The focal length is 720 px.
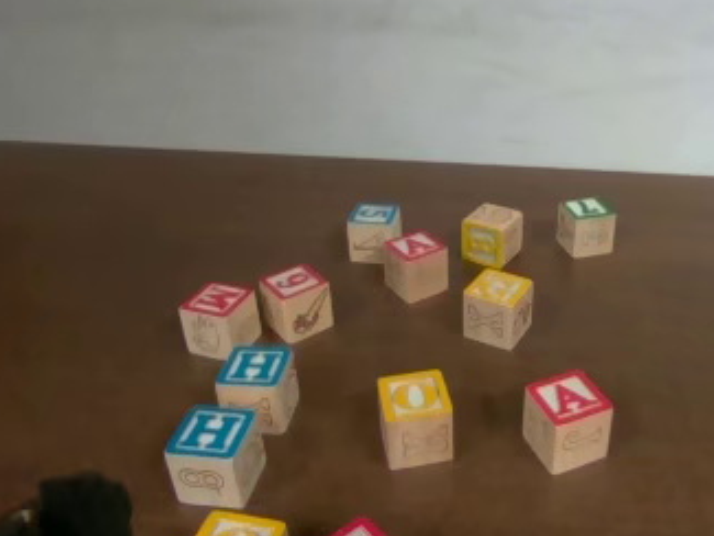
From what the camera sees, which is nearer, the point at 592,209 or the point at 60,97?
the point at 592,209

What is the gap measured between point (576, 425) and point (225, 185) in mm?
403

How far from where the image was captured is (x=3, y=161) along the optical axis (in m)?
0.706

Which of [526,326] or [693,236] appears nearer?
[526,326]

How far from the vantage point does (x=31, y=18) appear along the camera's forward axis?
0.677m

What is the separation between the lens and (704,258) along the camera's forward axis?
1.512 feet

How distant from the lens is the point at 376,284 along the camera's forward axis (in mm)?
465

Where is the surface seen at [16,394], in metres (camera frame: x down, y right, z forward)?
(0.066, -0.175, 0.407)

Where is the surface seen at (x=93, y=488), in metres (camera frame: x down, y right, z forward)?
(0.027, -0.031, 0.093)

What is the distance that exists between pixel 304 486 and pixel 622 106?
410 millimetres

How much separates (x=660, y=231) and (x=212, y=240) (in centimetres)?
32.7

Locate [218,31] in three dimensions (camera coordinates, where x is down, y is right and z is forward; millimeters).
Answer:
(-201, -115, 631)

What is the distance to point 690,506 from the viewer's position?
0.289 meters

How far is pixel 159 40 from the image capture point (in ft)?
2.137

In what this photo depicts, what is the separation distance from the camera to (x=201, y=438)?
31.5 centimetres

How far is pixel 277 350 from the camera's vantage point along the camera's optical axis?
14.25 inches

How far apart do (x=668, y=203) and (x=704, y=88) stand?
0.326ft

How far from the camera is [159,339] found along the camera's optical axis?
0.439 m

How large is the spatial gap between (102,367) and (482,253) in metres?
0.236

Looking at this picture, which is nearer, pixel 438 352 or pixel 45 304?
pixel 438 352

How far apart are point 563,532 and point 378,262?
0.242 meters

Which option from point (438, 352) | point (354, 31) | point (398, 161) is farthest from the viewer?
point (398, 161)

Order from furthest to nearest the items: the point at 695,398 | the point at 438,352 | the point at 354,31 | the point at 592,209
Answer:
the point at 354,31
the point at 592,209
the point at 438,352
the point at 695,398
